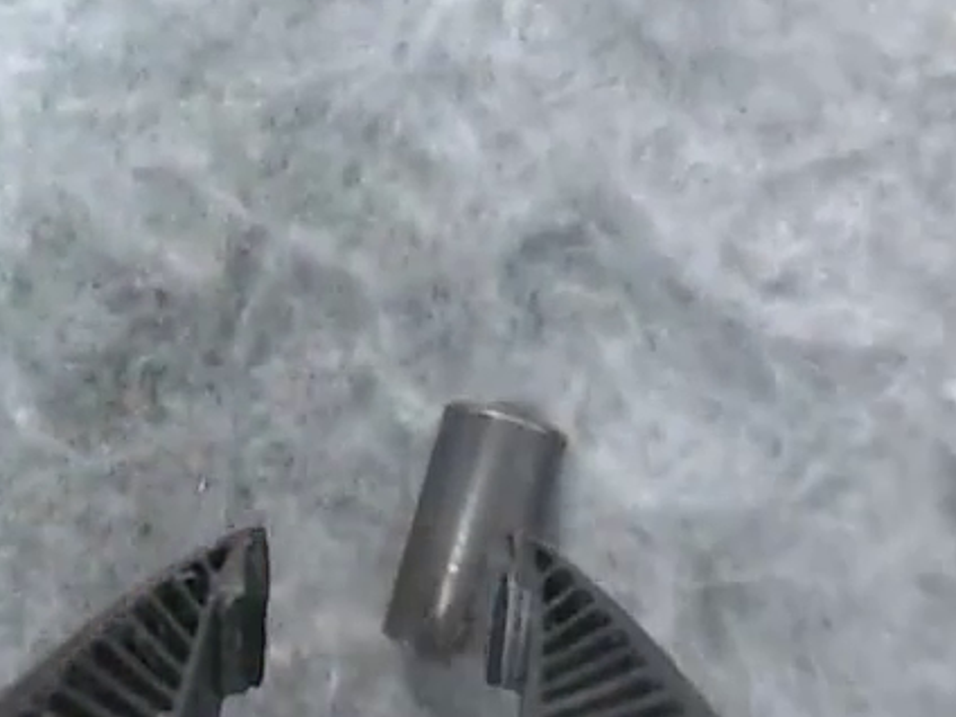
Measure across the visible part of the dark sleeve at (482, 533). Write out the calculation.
True span: about 3.9 cm
Endpoints: (447, 658), (517, 410)
Span in the image = sqrt((517 - 447)^2 + (658 - 410)^2) = 258 px
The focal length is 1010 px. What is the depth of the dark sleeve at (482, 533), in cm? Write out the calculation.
Distance from the camera = focal length * true span / span in the image = 1010 * 3.9 / 258 = 15.3 cm
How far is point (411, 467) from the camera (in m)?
0.158
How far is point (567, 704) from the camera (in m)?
0.097
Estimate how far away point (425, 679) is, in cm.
15.5
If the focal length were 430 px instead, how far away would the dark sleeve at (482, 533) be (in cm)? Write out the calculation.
Distance from the camera = focal length * true span / span in the image = 430 * 3.9 / 258 = 6.5 cm
